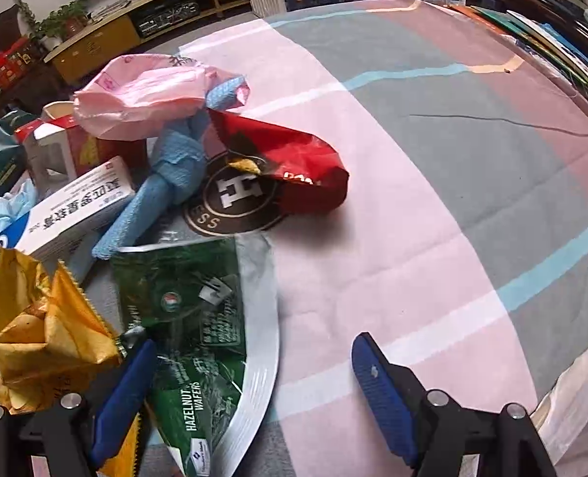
The spot at (145, 53) and the spot at (86, 179): which is further from the camera? Format: JSON -> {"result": "spot at (145, 53)"}
Estimate the distance from the camera to the spot at (325, 266). In millimetres, please. Format: JSON -> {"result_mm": 158}
How far back is the spot at (439, 154) relative to the spot at (269, 265), as seen by the camera in millimetres? Format: JSON -> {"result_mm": 55}
Measure the spot at (145, 53) to the spot at (272, 205), straight line. In millimetres, please. Format: JSON -> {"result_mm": 2164}
From where this photo was taken, how far away is the spot at (272, 205) in millimetres? Format: JSON -> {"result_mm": 183}
